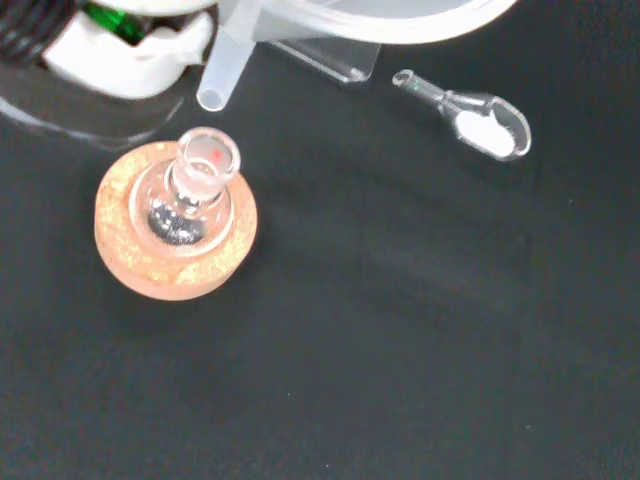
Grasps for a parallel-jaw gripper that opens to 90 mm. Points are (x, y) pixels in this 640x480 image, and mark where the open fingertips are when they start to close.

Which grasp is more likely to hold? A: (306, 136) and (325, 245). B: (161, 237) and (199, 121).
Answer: B

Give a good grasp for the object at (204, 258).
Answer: [[134, 143], [261, 195]]

